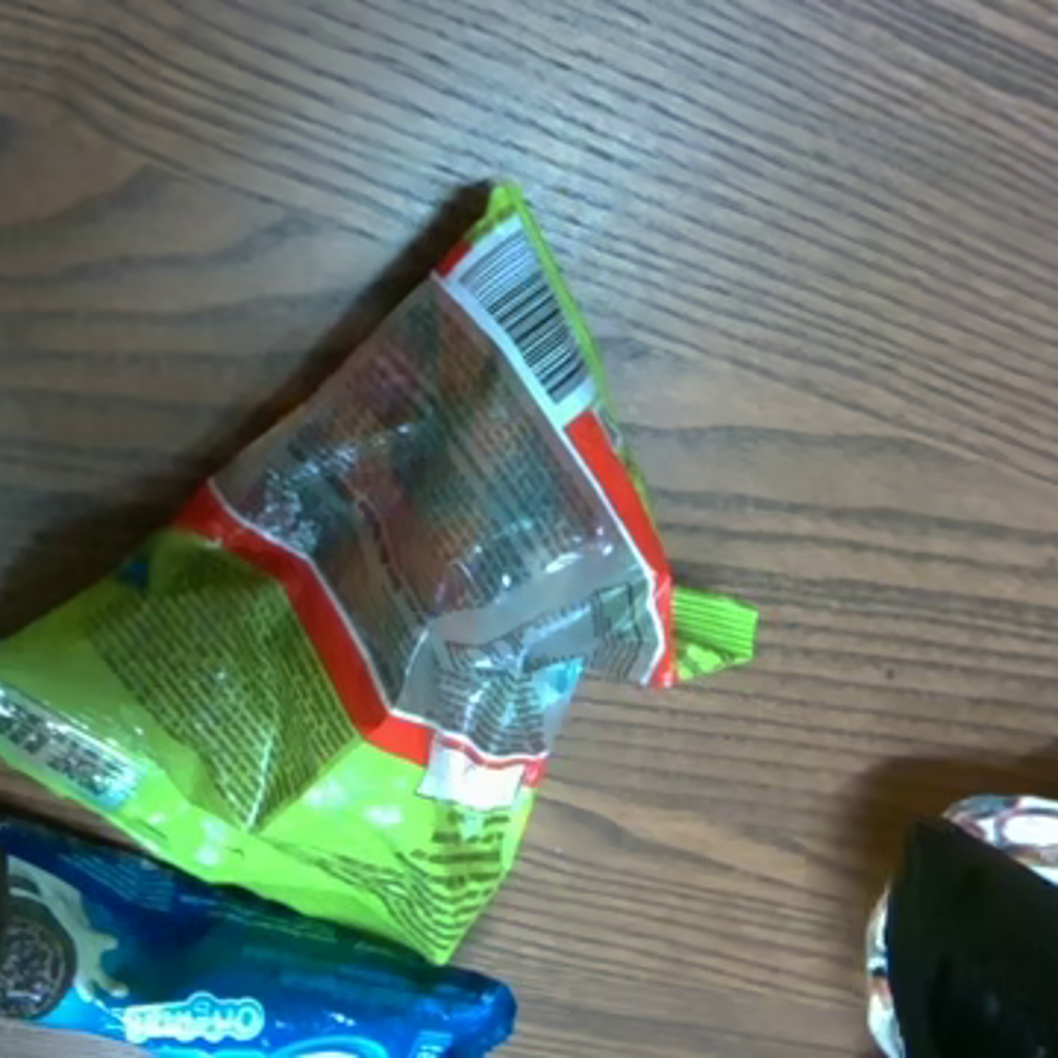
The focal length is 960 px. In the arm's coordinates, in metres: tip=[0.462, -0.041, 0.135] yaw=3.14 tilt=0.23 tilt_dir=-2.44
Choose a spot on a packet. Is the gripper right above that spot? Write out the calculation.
Packet: at (157, 959)
Spot straight below the gripper: (338, 533)
Offset right in the picture ~ -0.045 m
Offset up in the picture ~ -0.105 m
Picture right, in the arm's axes = (cos(yaw), sin(yaw)) = (cos(3.14), sin(3.14)) = (-1.000, 0.002)
Picture up, in the arm's axes = (-sin(yaw), cos(yaw)) = (-0.002, -1.000)
Move = offset right * picture right + offset up * picture up = -0.045 * (-1.000, 0.002) + (-0.105) * (-0.002, -1.000) = (0.045, 0.105) m
Target = tip + move = (0.462, -0.041) + (0.045, 0.105) = (0.507, 0.064) m
Distance to move = sqrt(0.045**2 + 0.105**2) = 0.114 m
Lined up (within 0.02 m)? 0.114 >= 0.02, so no
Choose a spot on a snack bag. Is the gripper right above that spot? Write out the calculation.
Snack bag: at (289, 695)
Spot straight below the gripper: (338, 533)
Offset right in the picture ~ -0.012 m
Offset up in the picture ~ -0.035 m
Picture right, in the arm's axes = (cos(yaw), sin(yaw)) = (cos(3.14), sin(3.14)) = (-1.000, 0.002)
Picture up, in the arm's axes = (-sin(yaw), cos(yaw)) = (-0.002, -1.000)
Move = offset right * picture right + offset up * picture up = -0.012 * (-1.000, 0.002) + (-0.035) * (-0.002, -1.000) = (0.012, 0.035) m
Target = tip + move = (0.462, -0.041) + (0.012, 0.035) = (0.474, -0.006) m
Distance to move = sqrt(0.012**2 + 0.035**2) = 0.037 m
Lined up (within 0.02 m)? 0.037 >= 0.02, so no
